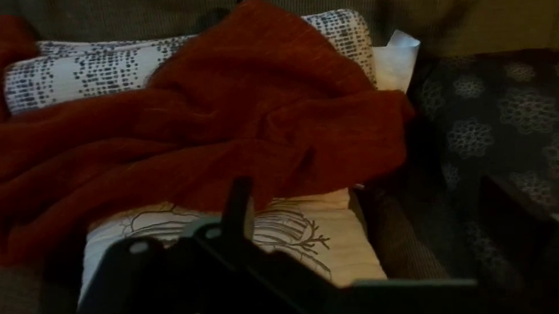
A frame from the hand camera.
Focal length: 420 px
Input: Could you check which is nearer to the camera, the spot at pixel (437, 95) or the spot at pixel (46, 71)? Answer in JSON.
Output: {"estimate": "spot at pixel (46, 71)"}
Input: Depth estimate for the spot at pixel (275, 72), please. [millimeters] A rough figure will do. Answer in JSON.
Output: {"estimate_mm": 593}
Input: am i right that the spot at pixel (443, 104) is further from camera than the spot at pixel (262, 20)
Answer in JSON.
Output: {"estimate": true}
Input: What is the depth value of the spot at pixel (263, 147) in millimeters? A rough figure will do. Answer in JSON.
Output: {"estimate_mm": 581}
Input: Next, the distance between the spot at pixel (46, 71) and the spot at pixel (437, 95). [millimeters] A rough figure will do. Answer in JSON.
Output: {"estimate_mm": 653}
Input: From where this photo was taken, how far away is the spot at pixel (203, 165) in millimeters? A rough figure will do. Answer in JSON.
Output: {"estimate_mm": 564}
